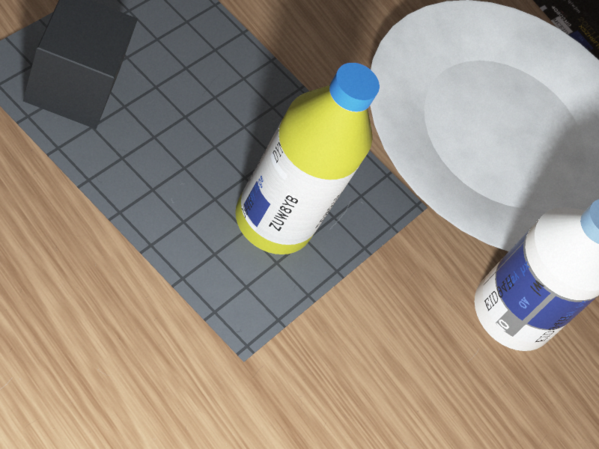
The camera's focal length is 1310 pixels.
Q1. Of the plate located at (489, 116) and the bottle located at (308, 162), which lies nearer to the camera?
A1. the bottle

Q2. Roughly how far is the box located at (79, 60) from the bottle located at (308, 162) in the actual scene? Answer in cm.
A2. 18.3 cm

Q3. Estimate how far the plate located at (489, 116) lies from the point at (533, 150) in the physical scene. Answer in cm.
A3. 4.7 cm

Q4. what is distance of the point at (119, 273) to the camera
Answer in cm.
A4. 92.6 cm

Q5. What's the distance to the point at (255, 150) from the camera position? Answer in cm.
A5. 101.9 cm

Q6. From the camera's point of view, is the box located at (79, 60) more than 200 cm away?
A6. no

